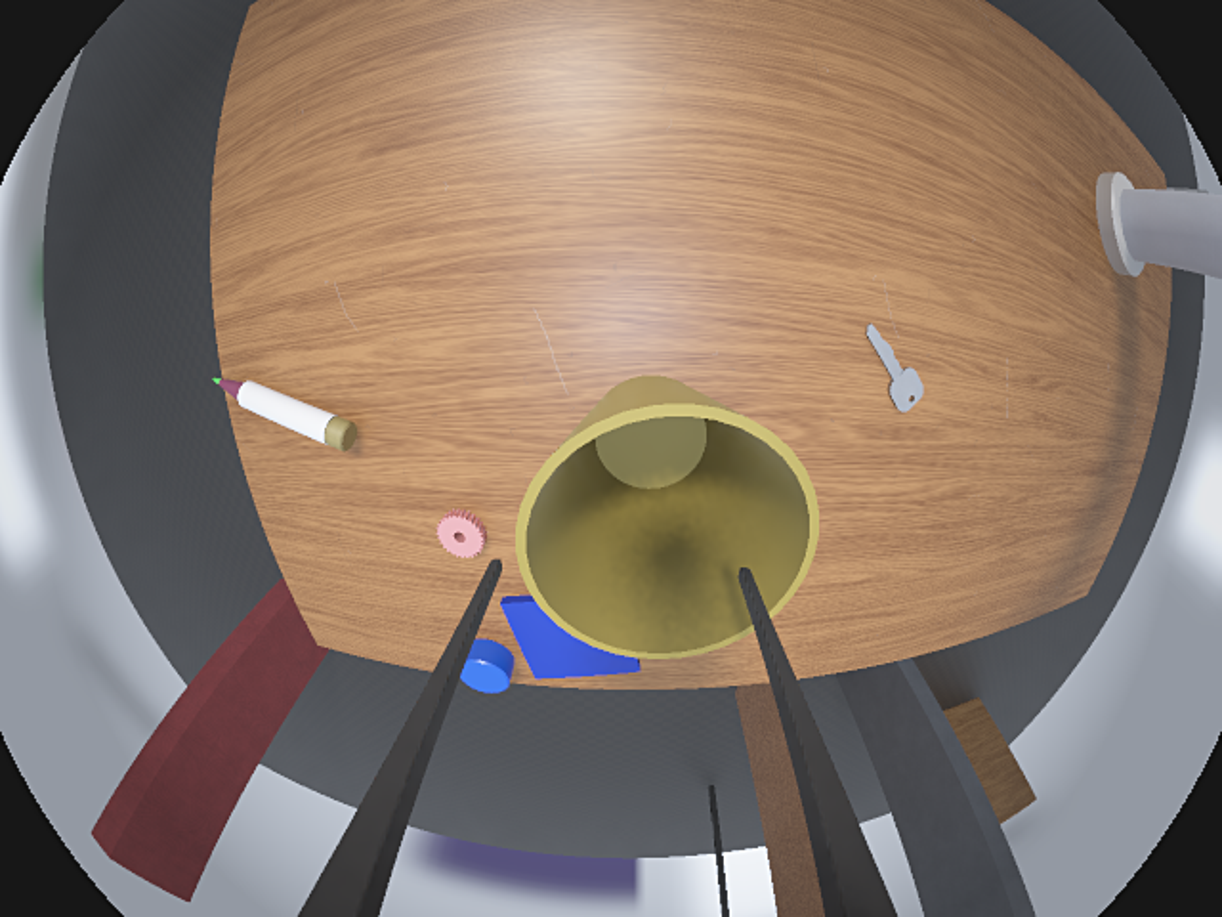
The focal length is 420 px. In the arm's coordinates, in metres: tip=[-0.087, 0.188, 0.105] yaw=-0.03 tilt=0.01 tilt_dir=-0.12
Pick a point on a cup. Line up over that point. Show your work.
Cup: at (665, 522)
Spot straight below the gripper: (622, 449)
Offset right in the image: about 0.021 m
Offset up in the image: about -0.023 m
Image right, in the arm's axes = (cos(yaw), sin(yaw)) = (cos(-0.03), sin(-0.03)) = (1.000, -0.030)
Image up, in the arm's axes = (-sin(yaw), cos(yaw)) = (0.030, 1.000)
Move = offset right * image right + offset up * image up = 0.021 * (1.000, -0.030) + (-0.023) * (0.030, 1.000) = (0.020, -0.024) m
Goal = tip + move = (-0.087, 0.188) + (0.020, -0.024) = (-0.067, 0.164) m
Distance to move = sqrt(0.020^2 + (-0.024)^2) = 0.031 m
Lined up before moving (within 0.02 m)? 0.031 >= 0.02, so no
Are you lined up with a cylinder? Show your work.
Cylinder: at (487, 667)
Spot straight below the gripper: (622, 449)
Offset right in the image: about -0.085 m
Offset up in the image: about -0.150 m
Image right, in the arm's axes = (cos(yaw), sin(yaw)) = (cos(-0.03), sin(-0.03)) = (1.000, -0.030)
Image up, in the arm's axes = (-sin(yaw), cos(yaw)) = (0.030, 1.000)
Move = offset right * image right + offset up * image up = -0.085 * (1.000, -0.030) + (-0.150) * (0.030, 1.000) = (-0.090, -0.147) m
Goal = tip + move = (-0.087, 0.188) + (-0.090, -0.147) = (-0.177, 0.041) m
Distance to move = sqrt((-0.090)^2 + (-0.147)^2) = 0.172 m
Lined up (within 0.02 m)? 0.172 >= 0.02, so no
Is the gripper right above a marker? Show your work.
Marker: at (293, 413)
Spot straight below the gripper: (622, 449)
Offset right in the image: about -0.185 m
Offset up in the image: about 0.023 m
Image right, in the arm's axes = (cos(yaw), sin(yaw)) = (cos(-0.03), sin(-0.03)) = (1.000, -0.030)
Image up, in the arm's axes = (-sin(yaw), cos(yaw)) = (0.030, 1.000)
Move = offset right * image right + offset up * image up = -0.185 * (1.000, -0.030) + 0.023 * (0.030, 1.000) = (-0.184, 0.029) m
Goal = tip + move = (-0.087, 0.188) + (-0.184, 0.029) = (-0.271, 0.217) m
Distance to move = sqrt((-0.184)^2 + 0.029^2) = 0.186 m
Lined up (within 0.02 m)? 0.186 >= 0.02, so no
